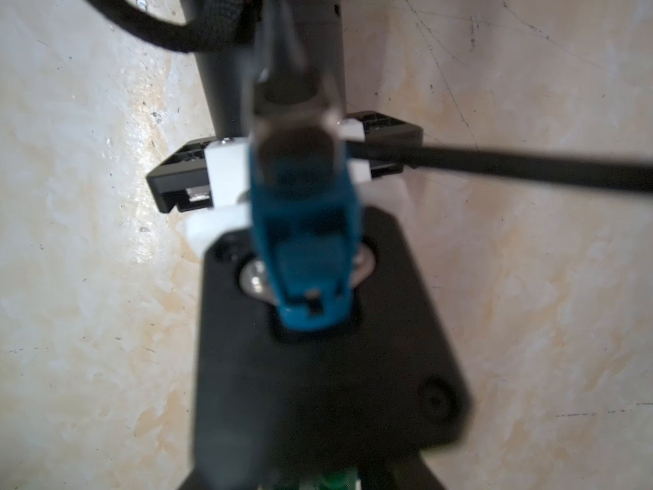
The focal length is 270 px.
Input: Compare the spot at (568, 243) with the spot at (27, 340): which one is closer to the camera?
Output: the spot at (27, 340)
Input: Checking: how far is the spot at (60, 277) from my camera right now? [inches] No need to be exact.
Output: 6 inches
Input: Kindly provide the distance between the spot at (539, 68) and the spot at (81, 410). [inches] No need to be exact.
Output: 15 inches
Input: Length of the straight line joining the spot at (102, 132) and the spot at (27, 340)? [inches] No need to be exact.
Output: 6 inches
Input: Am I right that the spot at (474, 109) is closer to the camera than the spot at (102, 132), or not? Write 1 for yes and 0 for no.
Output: 0
